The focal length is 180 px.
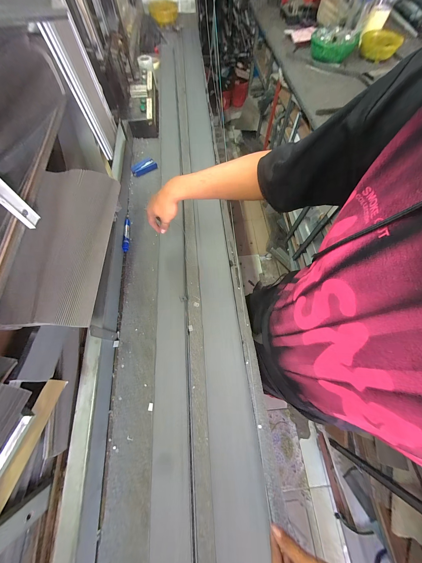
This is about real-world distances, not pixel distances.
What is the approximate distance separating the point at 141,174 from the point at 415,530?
5.529 feet

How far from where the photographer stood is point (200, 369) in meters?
0.520

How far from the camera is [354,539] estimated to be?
3.141 ft

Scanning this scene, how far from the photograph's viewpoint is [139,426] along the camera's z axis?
0.465m

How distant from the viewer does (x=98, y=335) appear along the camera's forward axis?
17.50 inches

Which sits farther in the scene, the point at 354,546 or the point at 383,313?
the point at 354,546

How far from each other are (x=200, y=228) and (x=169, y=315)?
325 millimetres

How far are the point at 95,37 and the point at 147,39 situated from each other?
99.8 centimetres

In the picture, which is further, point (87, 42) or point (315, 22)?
point (315, 22)

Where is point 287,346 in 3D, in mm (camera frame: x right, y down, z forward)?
(143, 121, 346)

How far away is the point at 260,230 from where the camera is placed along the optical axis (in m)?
1.655

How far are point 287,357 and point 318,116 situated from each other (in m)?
1.011

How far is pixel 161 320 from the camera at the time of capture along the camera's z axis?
0.544 m

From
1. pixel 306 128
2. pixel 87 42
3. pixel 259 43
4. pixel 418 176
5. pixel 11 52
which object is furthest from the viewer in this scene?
pixel 259 43

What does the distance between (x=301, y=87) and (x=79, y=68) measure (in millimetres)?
962

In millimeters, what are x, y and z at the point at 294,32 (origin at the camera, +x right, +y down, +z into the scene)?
(469, -1396, 1038)

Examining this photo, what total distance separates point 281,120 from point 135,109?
90.3 cm

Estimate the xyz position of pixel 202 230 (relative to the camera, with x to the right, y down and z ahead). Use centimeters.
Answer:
(-2.9, -18.2, 66.2)

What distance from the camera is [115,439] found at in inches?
17.73

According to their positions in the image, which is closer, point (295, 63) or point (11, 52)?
point (11, 52)

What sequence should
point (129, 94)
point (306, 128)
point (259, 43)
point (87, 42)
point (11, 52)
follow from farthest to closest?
1. point (259, 43)
2. point (306, 128)
3. point (129, 94)
4. point (87, 42)
5. point (11, 52)

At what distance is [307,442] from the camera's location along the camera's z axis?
3.942 feet

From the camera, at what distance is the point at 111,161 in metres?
0.749
